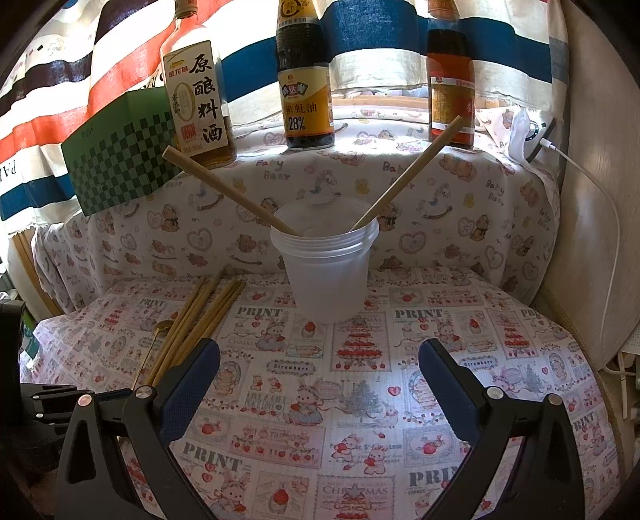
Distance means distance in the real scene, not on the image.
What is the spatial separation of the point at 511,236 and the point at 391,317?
0.687 ft

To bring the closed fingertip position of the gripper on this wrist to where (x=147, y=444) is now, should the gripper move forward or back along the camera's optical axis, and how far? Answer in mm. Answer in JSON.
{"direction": "back", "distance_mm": 89}

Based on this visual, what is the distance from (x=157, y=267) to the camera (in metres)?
0.325

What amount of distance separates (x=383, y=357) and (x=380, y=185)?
17.2cm

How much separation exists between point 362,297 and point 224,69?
0.324m

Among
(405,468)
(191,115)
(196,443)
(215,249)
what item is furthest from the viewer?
(215,249)

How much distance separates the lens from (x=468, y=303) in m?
0.246

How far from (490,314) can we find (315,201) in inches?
9.32

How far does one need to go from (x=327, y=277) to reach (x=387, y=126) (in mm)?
246

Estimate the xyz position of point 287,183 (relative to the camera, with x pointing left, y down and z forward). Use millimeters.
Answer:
(34, -92, 247)

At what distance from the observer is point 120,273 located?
1.097 ft

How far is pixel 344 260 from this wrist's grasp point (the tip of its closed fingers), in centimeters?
8.2

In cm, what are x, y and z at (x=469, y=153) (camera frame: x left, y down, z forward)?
(-17.2, -13.4, 22.2)

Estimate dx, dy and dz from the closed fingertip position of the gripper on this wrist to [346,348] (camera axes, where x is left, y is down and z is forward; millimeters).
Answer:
(-24, 37, 92)

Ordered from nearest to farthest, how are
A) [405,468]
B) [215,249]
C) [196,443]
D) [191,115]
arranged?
[405,468] → [196,443] → [191,115] → [215,249]

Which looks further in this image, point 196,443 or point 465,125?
point 465,125

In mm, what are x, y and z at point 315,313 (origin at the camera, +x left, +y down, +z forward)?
(5, 44, 246)

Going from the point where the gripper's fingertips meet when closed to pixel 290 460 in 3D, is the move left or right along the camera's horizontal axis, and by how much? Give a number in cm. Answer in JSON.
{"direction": "left", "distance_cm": 2.3}

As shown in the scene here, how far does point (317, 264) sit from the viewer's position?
0.644 feet

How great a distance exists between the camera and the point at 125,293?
0.317 metres

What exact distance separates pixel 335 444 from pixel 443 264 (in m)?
0.258

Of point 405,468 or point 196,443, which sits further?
point 196,443

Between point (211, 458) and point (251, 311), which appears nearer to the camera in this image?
point (211, 458)

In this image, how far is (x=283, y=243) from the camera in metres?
0.196

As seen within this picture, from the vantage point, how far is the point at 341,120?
0.304m

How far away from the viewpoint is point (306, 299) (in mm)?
238

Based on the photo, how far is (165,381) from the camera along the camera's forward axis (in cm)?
7.0
